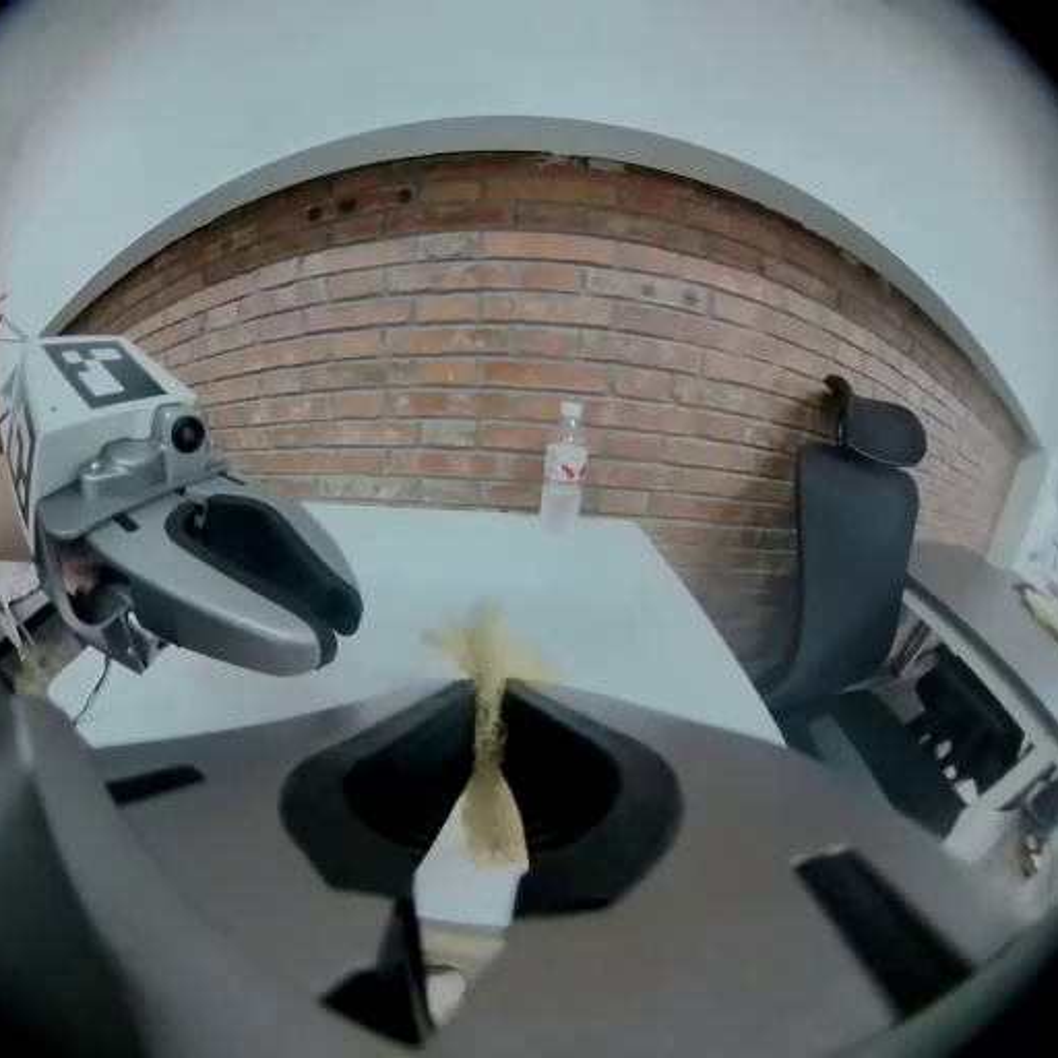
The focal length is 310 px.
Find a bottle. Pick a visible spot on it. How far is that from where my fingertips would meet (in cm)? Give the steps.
Where the fingertips would meet: at (465, 674), depth ~ 10.7 cm
Bottle: at (565, 457), depth ~ 49.4 cm
Forward = object depth - fingertip depth = 49.4 - 10.7 = 38.7 cm
Right of the fingertips ~ 13.7 cm
Down from the fingertips ~ -16.8 cm
Distance = sqrt(forward**2 + right**2 + down**2) = sqrt(38.7**2 + 13.7**2 + (-16.8)**2) = 44.4 cm
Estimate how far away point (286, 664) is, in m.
0.09
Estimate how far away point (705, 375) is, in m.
0.49
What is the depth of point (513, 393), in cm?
55.2
